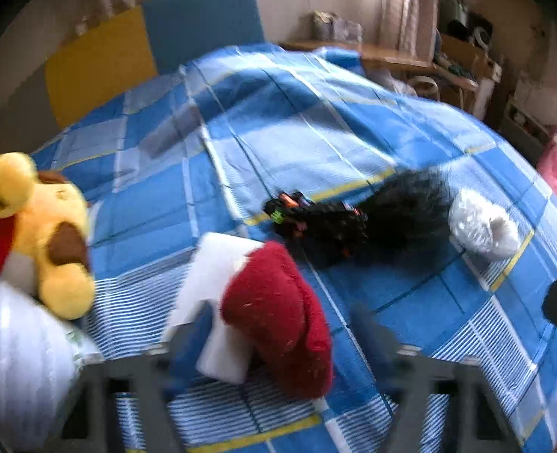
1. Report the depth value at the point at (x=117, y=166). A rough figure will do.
32 centimeters.
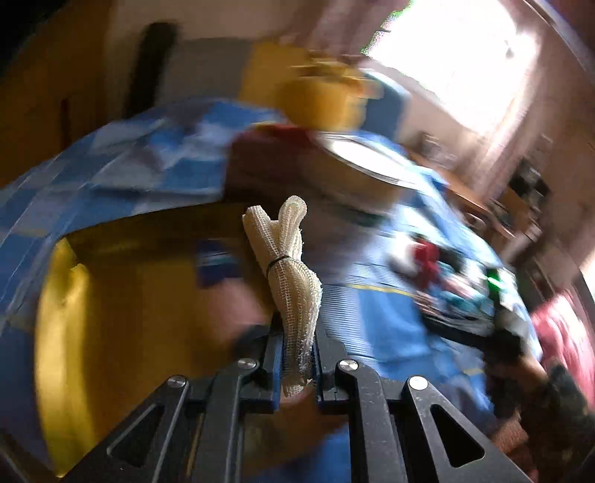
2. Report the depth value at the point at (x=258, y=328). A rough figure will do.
19 centimeters.
